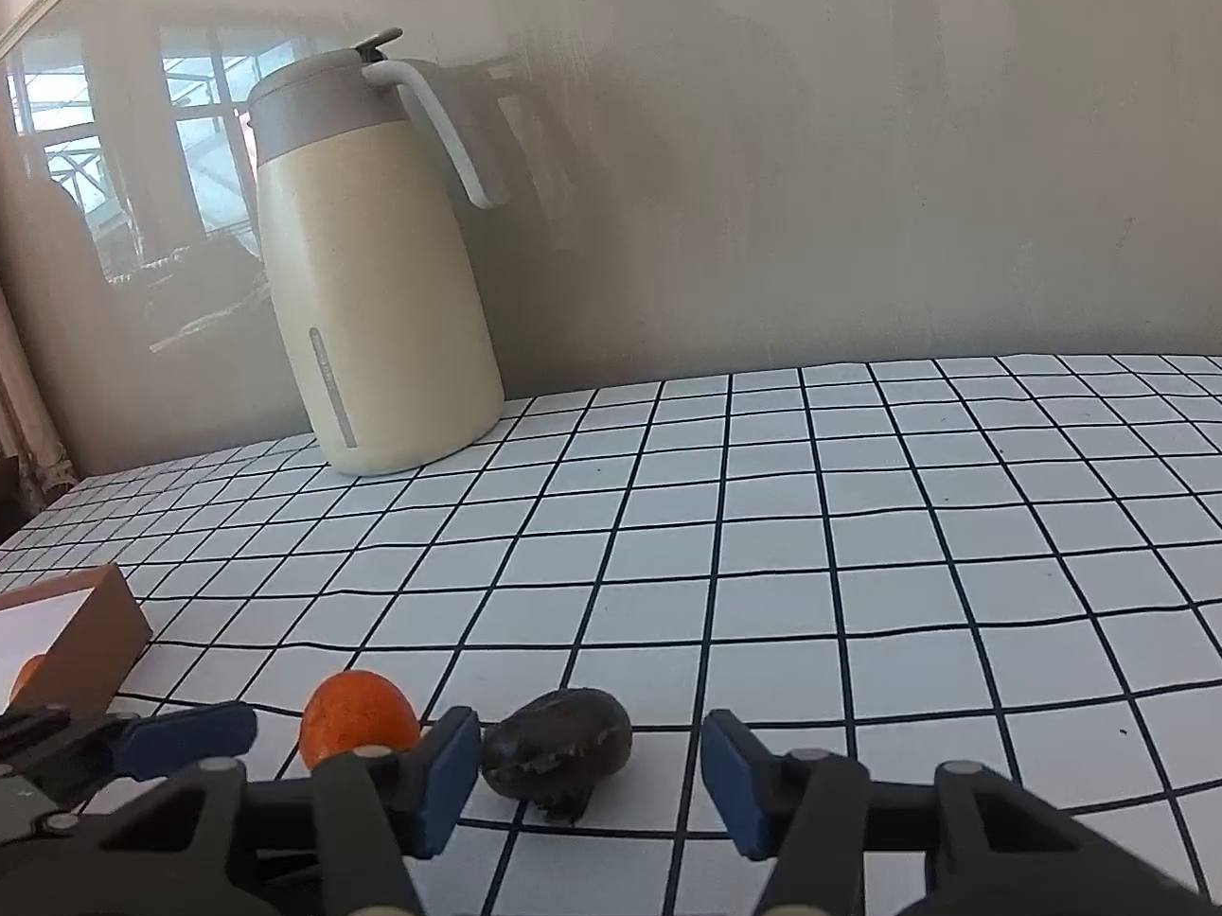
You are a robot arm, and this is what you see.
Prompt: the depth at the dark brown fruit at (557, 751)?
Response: 17.5 centimeters.

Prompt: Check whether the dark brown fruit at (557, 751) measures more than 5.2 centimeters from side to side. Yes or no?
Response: No.

